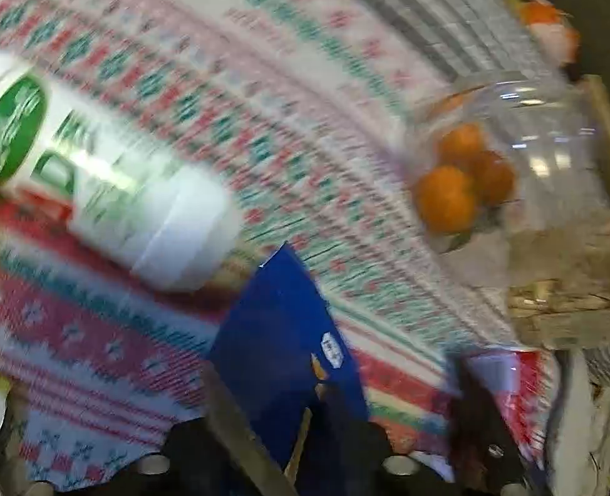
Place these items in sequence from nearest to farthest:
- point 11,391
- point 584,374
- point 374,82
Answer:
point 11,391, point 374,82, point 584,374

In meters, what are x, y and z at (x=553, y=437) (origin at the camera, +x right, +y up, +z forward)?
(0.451, -0.314, 0.518)

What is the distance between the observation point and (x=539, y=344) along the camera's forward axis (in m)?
0.290

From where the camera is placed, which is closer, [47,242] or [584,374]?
[47,242]

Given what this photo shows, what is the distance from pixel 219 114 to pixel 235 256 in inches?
2.31

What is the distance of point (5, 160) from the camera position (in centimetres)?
7.3

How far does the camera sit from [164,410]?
109 millimetres

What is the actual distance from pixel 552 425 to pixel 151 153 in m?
0.745

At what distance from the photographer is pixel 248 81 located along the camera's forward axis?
159 millimetres

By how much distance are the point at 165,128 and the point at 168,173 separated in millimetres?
50

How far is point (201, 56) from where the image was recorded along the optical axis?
0.148m

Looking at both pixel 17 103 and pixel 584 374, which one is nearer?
pixel 17 103

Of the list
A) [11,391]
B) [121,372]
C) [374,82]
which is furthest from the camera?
[374,82]

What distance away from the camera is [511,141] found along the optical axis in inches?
6.80

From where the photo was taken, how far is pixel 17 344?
0.284 ft

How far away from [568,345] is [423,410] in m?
0.196

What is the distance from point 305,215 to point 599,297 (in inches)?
9.64

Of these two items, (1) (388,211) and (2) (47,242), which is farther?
(1) (388,211)

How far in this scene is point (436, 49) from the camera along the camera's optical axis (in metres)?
0.261

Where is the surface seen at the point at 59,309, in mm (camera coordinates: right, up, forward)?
(-73, -16, 97)

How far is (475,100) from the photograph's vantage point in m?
0.201

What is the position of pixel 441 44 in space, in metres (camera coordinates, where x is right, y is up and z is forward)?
(0.107, 0.161, 0.258)

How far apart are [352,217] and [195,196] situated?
9.6cm
